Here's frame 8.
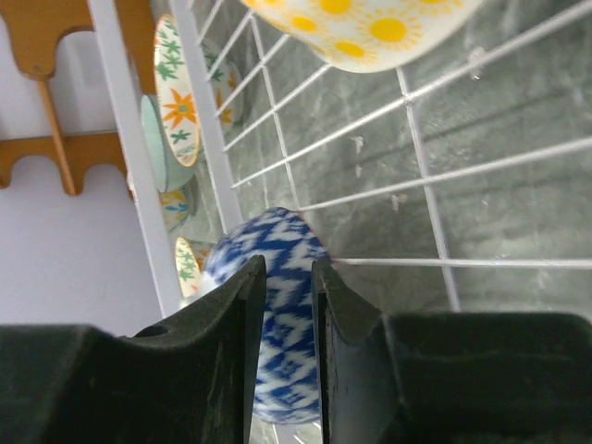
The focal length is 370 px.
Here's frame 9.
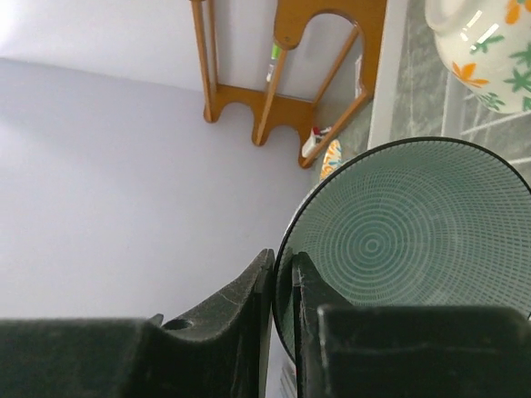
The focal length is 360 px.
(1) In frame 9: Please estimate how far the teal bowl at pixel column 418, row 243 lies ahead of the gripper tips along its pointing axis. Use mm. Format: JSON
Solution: {"result_mm": 12}
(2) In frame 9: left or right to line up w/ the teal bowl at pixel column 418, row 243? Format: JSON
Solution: {"result": "right"}
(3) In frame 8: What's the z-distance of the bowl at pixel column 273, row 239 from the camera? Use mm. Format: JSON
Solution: {"result_mm": 163}
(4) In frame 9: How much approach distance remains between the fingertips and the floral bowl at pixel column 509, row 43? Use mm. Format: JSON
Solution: {"result_mm": 80}
